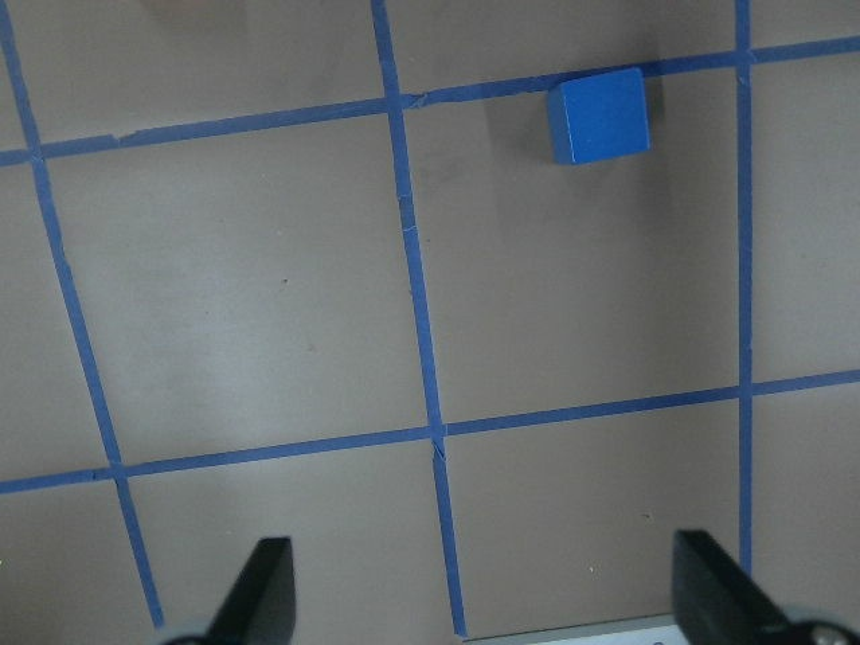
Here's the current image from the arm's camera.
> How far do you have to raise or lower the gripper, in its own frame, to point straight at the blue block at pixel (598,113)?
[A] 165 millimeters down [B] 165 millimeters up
B
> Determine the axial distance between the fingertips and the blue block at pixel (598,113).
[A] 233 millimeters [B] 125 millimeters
A
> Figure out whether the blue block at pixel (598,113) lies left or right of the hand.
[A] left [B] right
B
